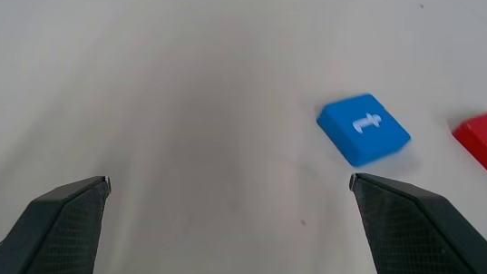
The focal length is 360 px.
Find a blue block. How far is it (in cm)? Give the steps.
Location: (364, 132)
Edge pixels: (341, 101), (385, 155)
Size in pixels = √((385 − 341)² + (155 − 101)²) = 70 px
Actual size ≈ 3.3 cm
Depth = focal length × actual size ÷ size in pixels = 360 × 3.3 ÷ 70 = 17.0 cm
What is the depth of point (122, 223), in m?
0.131
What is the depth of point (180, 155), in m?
0.153
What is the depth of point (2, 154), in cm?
14.1
